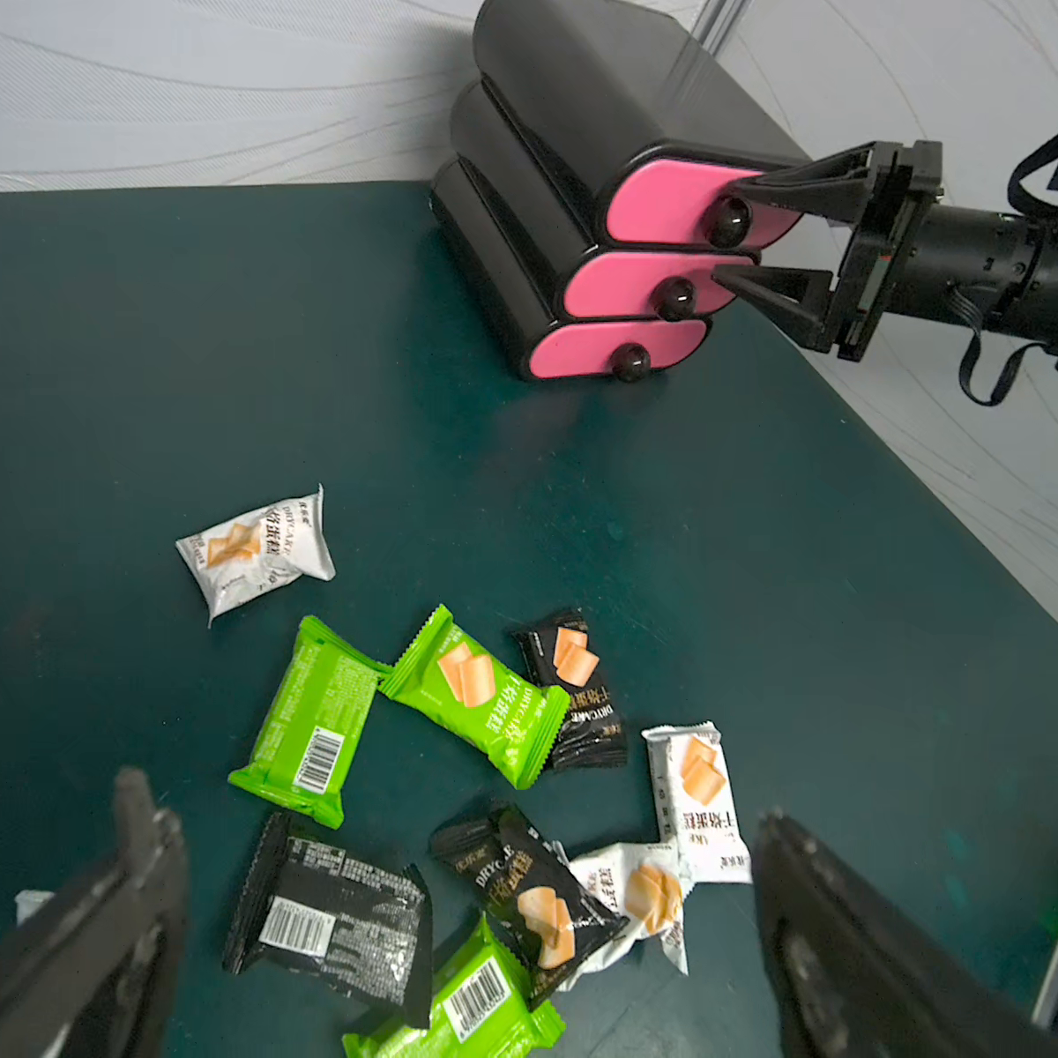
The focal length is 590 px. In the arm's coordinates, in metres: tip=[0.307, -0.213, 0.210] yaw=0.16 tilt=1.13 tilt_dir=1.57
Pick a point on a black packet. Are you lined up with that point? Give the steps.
Black packet: pixel (331, 916)
Going straight down, the gripper lands at: (324, 925)
Error right in the picture ≈ 0.002 m
Error up in the picture ≈ 0.003 m
Picture right, in the arm's axes = (cos(yaw), sin(yaw)) = (cos(0.16), sin(0.16)) = (0.987, 0.159)
Picture up, in the arm's axes = (-sin(yaw), cos(yaw)) = (-0.159, 0.987)
Move = error right · picture right + error up · picture up = 0.002 · (0.987, 0.159) + 0.003 · (-0.159, 0.987) = (0.001, 0.003) m
New position = tip + move = (0.307, -0.213) + (0.001, 0.003) = (0.308, -0.210) m
Distance to move = √(0.001² + 0.003²) = 0.003 m
Lined up (within 0.02 m)? 0.003 < 0.02, so yes
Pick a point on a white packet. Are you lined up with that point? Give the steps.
White packet: pixel (255, 553)
Going straight down, the gripper lands at: (324, 925)
Error right in the picture ≈ -0.056 m
Error up in the picture ≈ 0.148 m
Picture right, in the arm's axes = (cos(yaw), sin(yaw)) = (cos(0.16), sin(0.16)) = (0.987, 0.159)
Picture up, in the arm's axes = (-sin(yaw), cos(yaw)) = (-0.159, 0.987)
Move = error right · picture right + error up · picture up = -0.056 · (0.987, 0.159) + 0.148 · (-0.159, 0.987) = (-0.079, 0.137) m
New position = tip + move = (0.307, -0.213) + (-0.079, 0.137) = (0.228, -0.076) m
Distance to move = √((-0.079)² + 0.137²) = 0.158 m
Lined up (within 0.02 m)? 0.158 ≥ 0.02, so no
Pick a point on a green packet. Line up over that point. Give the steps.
Green packet: pixel (308, 736)
Going straight down, the gripper lands at: (324, 925)
Error right in the picture ≈ -0.016 m
Error up in the picture ≈ 0.067 m
Picture right, in the arm's axes = (cos(yaw), sin(yaw)) = (cos(0.16), sin(0.16)) = (0.987, 0.159)
Picture up, in the arm's axes = (-sin(yaw), cos(yaw)) = (-0.159, 0.987)
Move = error right · picture right + error up · picture up = -0.016 · (0.987, 0.159) + 0.067 · (-0.159, 0.987) = (-0.026, 0.064) m
New position = tip + move = (0.307, -0.213) + (-0.026, 0.064) = (0.281, -0.149) m
Distance to move = √((-0.026)² + 0.064²) = 0.069 m
Lined up before moving (within 0.02 m)? 0.069 ≥ 0.02, so no
